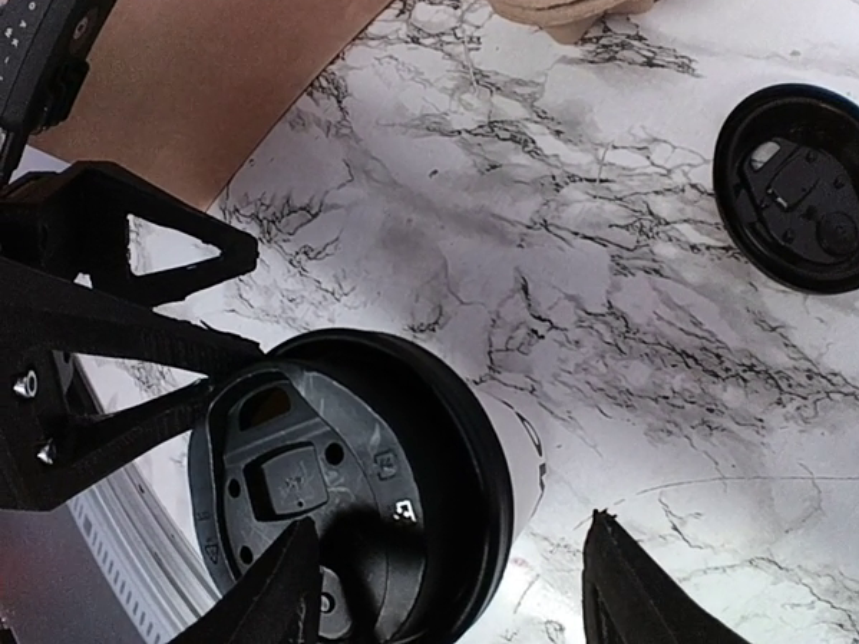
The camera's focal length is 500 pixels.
Compute the displacement from the fingertips to the black lid at <810, 185> in the end-effector frame. Report lengths in cm. Format: JSON Positive means left and up and forward. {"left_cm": -15.3, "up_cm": 5.7, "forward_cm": 10.7}
